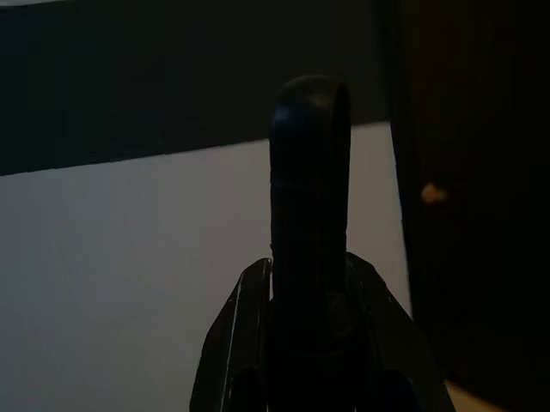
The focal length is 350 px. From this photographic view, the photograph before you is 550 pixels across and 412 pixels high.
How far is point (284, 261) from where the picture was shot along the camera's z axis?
2.78 inches

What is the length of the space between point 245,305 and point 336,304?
0.77 inches

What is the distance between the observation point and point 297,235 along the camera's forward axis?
0.224 ft

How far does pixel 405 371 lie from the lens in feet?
0.20

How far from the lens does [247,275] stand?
0.09m

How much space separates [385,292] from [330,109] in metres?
0.04

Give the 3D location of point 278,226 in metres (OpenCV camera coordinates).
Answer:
(0.001, 0.005, 0.069)

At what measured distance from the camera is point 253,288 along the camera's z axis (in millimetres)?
81

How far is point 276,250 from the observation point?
71 millimetres

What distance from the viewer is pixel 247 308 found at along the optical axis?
0.246 ft

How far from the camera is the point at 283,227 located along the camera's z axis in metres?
0.07

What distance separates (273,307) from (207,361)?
1.8cm

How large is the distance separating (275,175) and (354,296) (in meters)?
0.03

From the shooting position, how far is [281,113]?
0.07 m

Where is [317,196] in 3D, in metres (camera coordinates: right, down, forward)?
(0.008, 0.000, 0.066)

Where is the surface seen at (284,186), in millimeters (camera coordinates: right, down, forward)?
(2, -2, 67)

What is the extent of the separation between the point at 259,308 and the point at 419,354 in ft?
0.11

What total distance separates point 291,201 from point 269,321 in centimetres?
2.8
